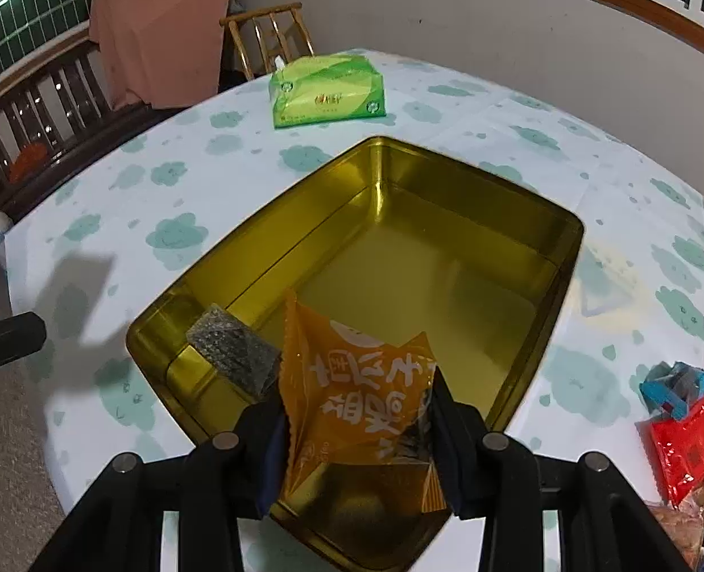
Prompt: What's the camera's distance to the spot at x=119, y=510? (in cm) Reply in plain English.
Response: The spot at x=119, y=510 sits 5 cm from the camera.

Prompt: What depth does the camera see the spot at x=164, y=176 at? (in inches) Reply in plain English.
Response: In camera coordinates, the spot at x=164, y=176 has a depth of 13 in.

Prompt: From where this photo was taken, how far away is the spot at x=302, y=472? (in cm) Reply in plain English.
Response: From the viewpoint of this photo, the spot at x=302, y=472 is 9 cm away.

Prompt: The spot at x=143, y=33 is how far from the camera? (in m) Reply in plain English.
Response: Measured from the camera, the spot at x=143, y=33 is 1.25 m away.

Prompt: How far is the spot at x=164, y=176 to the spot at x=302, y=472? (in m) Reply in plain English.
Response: Measured point to point, the spot at x=164, y=176 and the spot at x=302, y=472 are 0.37 m apart.

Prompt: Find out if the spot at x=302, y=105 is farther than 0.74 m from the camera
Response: no

